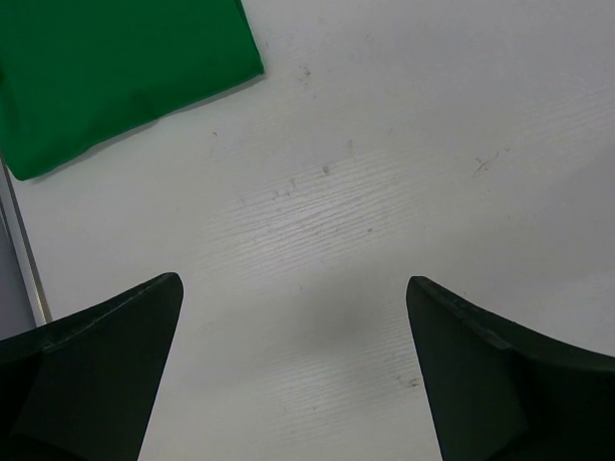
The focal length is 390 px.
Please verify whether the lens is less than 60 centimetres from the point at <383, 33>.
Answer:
Yes
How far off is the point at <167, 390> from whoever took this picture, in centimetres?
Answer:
33.5 centimetres
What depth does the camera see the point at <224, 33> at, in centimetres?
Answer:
31.7 centimetres
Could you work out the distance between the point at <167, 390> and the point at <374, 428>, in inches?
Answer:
7.1 inches
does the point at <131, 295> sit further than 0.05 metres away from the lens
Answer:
Yes
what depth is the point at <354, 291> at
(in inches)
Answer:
12.8 inches
